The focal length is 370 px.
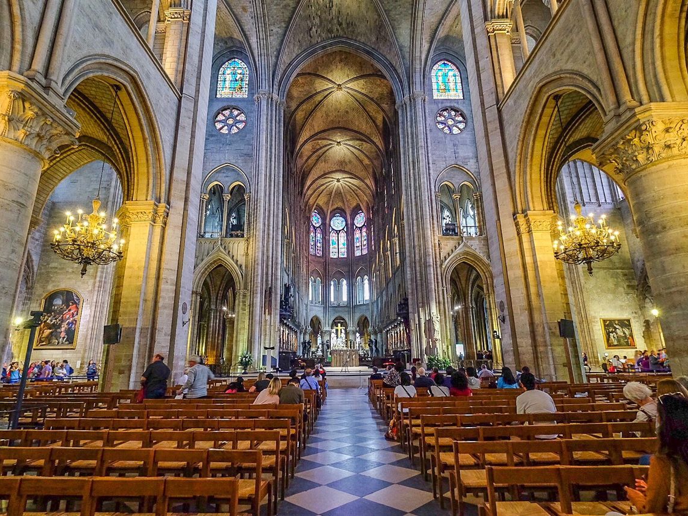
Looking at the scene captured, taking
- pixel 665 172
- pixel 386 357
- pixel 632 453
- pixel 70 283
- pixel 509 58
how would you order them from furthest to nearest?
pixel 386 357
pixel 70 283
pixel 509 58
pixel 665 172
pixel 632 453

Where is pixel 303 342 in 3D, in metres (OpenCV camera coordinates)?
(-3.63, 7.56, 32.94)

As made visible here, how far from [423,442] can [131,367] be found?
6720 mm

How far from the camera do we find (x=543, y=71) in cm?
817

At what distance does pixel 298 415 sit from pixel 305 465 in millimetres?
571

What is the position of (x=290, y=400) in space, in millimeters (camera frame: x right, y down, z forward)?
(-796, 2094, 5432)

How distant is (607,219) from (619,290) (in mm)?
3667

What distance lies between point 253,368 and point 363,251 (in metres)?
28.2

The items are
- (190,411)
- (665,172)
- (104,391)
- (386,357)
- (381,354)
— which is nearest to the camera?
(190,411)

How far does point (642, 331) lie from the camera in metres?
17.6

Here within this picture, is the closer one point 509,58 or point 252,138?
point 509,58

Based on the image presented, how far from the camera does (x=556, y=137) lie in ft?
31.8

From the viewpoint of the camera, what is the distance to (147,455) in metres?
2.22

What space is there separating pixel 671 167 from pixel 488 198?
514 cm

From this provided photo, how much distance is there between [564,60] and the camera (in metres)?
7.41

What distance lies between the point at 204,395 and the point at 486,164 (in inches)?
357

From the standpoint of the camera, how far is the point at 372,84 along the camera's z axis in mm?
27871

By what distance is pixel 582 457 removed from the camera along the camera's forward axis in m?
3.22

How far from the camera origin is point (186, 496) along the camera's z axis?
164 centimetres

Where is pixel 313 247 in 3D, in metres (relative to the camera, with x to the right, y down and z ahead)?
(-3.68, -1.31, 44.60)

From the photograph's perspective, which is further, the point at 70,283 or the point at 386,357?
the point at 386,357

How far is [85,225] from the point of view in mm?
9214

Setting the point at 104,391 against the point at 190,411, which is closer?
the point at 190,411
